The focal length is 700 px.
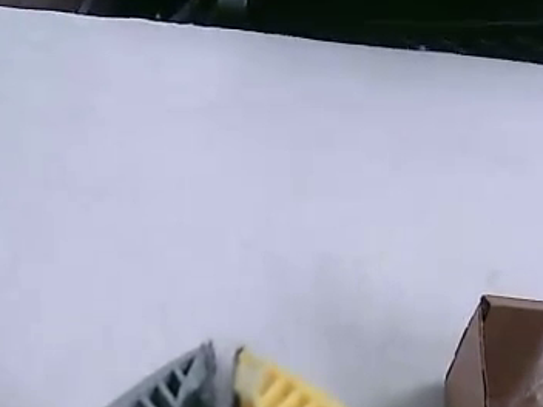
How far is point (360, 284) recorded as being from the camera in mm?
297

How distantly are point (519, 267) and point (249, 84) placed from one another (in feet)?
0.538

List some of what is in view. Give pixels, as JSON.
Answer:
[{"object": "box", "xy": [472, 358]}]

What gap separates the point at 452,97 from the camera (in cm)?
38.6

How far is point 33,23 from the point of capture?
1.265 feet

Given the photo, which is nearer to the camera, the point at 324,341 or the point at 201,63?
the point at 324,341

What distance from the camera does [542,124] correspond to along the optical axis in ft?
1.244

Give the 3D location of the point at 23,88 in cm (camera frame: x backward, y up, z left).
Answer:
(-35.2, 5.7, 12.4)

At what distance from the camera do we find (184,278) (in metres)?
0.288

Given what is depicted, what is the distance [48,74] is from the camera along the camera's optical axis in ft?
1.184

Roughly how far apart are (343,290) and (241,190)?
0.226 feet

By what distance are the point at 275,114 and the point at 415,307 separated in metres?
0.127

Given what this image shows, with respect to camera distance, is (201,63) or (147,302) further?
(201,63)

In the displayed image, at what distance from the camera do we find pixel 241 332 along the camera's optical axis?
0.274 m

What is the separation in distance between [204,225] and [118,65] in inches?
4.59

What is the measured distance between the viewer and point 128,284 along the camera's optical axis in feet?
0.927

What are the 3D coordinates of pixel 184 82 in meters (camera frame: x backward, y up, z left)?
(-0.369, 0.063, 0.046)
